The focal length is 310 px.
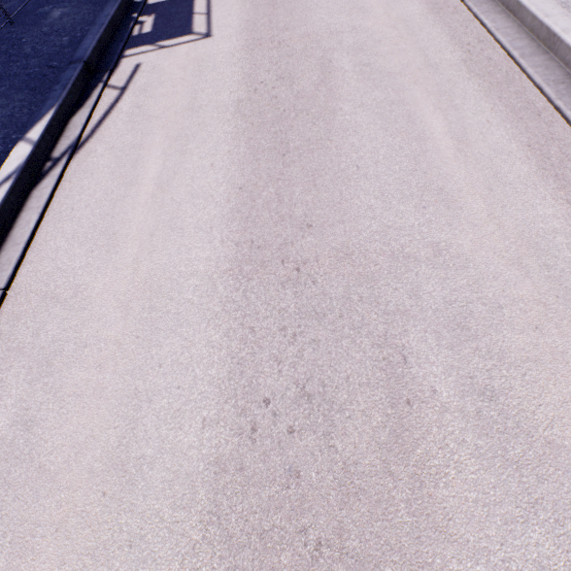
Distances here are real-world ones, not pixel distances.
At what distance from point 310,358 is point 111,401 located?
1.77m

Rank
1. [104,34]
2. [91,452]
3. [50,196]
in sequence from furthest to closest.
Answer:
1. [104,34]
2. [50,196]
3. [91,452]

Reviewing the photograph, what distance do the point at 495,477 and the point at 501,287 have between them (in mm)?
1500

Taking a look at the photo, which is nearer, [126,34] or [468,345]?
[468,345]

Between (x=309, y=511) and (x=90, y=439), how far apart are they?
184 centimetres

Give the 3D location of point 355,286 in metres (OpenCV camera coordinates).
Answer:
(0.65, 0.02, 2.93)

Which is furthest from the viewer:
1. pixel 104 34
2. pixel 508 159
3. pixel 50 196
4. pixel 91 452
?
pixel 104 34

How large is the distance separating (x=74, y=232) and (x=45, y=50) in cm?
693

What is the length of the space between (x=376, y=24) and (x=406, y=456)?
267 inches

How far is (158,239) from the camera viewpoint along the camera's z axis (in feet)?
11.8

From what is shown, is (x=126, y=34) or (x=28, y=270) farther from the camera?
(x=126, y=34)

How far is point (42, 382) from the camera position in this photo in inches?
112

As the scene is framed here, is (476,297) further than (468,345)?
Yes

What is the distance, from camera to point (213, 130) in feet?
15.1

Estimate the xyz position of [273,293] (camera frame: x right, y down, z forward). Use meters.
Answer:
(-0.12, 0.08, 3.01)

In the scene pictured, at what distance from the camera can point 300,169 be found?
3897 mm

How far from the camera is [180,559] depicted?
2020 mm

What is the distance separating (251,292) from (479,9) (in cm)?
614

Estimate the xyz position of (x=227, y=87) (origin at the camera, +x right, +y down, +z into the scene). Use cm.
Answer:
(-97, -326, 520)

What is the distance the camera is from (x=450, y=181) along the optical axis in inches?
136

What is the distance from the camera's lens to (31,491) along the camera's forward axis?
7.72 ft

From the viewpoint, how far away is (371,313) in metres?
2.77

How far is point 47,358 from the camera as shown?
9.70 feet
